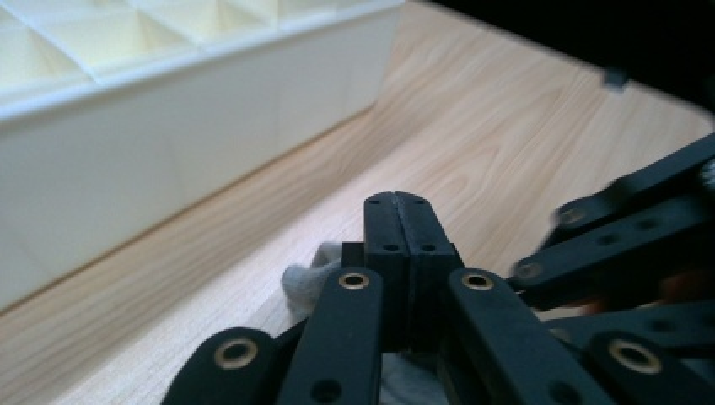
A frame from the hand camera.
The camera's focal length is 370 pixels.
Please report the distance between the lens and the surface at [690, 115]. Measure in cm. Number only.

34.6

Is the surface at [154, 43] located more distant from the camera compared to the surface at [449, 351]? Return a boolean.

true

Which is farther away in this picture, the surface at [464, 311] or the surface at [501, 218]?

surface at [501, 218]

i need the depth for the surface at [59, 331]
Measure in cm. Number only.

13.5

Tell me how far into the scene the surface at [129, 203] sits, measured from the camera. Measure in cm. Number only.

14.9

